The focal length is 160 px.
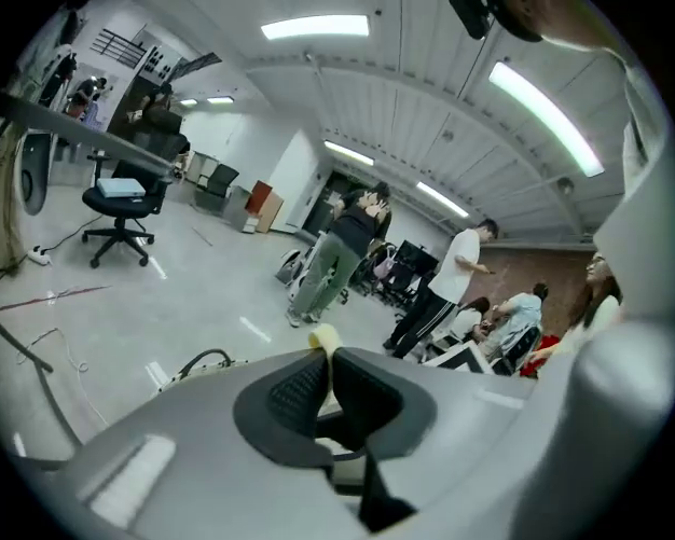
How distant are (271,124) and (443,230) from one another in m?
5.323

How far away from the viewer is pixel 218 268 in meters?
1.375

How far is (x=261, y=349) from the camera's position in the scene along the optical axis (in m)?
0.927

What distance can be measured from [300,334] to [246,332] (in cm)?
45.0

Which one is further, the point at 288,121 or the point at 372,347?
the point at 288,121

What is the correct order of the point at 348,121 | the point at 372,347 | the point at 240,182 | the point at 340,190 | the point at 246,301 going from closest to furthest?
1. the point at 246,301
2. the point at 372,347
3. the point at 348,121
4. the point at 240,182
5. the point at 340,190

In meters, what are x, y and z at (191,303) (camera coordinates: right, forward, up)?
(-0.987, 0.858, -0.233)

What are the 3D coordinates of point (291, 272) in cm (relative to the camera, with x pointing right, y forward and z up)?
(-54.5, 188.3, -2.6)

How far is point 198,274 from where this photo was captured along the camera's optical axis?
1.134 meters

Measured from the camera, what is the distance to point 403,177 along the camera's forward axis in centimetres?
356.1

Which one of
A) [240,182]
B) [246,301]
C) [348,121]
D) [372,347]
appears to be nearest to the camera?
[246,301]

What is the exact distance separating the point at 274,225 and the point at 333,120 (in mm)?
2899

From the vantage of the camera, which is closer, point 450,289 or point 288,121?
point 450,289

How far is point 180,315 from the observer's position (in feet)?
2.390

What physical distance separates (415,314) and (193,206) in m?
4.122

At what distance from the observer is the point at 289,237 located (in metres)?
4.603

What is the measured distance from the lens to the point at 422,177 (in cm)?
302.9

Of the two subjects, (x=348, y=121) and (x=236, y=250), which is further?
(x=348, y=121)

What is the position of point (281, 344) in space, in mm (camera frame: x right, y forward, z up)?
(-394, 1070, -538)

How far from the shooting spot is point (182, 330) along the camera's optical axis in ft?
2.186

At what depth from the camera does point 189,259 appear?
1194mm

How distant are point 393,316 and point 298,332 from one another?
2.448 meters

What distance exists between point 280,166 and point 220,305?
3.140m
